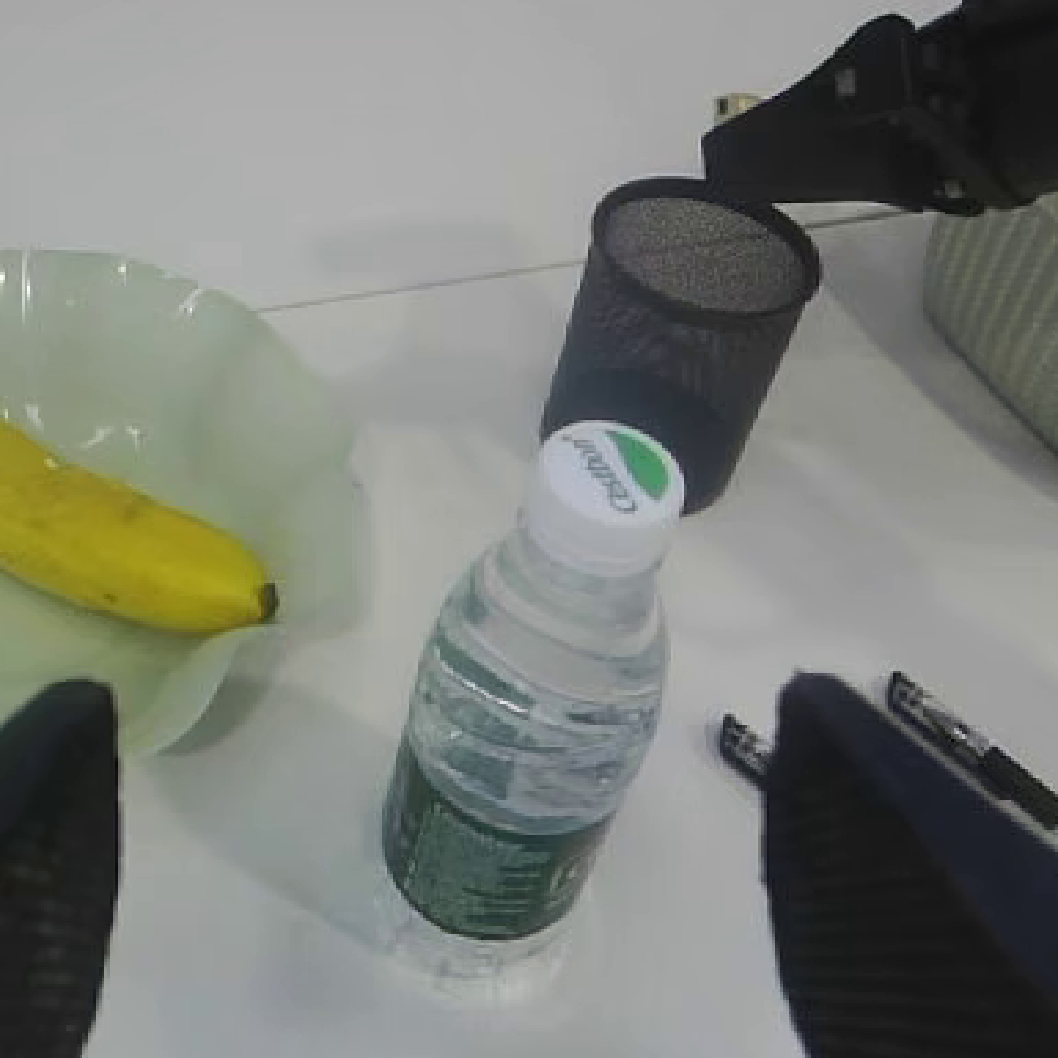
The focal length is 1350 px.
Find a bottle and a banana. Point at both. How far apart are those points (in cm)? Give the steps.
Bottle: pixel (537, 696), depth: about 30.0 cm
Banana: pixel (53, 523), depth: about 42.9 cm
Gap across the image: about 14.5 cm
Depth gap = 42.9 - 30.0 = 12.9 cm
Distance = sqrt(gap across the image^2 + depth gap^2) = sqrt(14.5^2 + 12.9^2) = 19.4 cm
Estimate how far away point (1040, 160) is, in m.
0.414
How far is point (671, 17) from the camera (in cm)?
83.6
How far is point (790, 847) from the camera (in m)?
0.112
